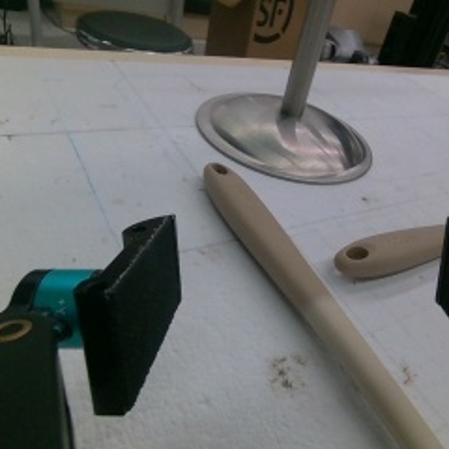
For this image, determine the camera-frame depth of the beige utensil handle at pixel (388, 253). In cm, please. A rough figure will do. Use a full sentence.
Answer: The beige utensil handle at pixel (388, 253) is at a depth of 22 cm.
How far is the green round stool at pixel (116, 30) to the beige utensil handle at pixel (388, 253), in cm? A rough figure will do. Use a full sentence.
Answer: The vector from the green round stool at pixel (116, 30) to the beige utensil handle at pixel (388, 253) has a length of 112 cm.
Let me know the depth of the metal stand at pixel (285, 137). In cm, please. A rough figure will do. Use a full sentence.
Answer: As far as I can tell, the metal stand at pixel (285, 137) is 32 cm from the camera.
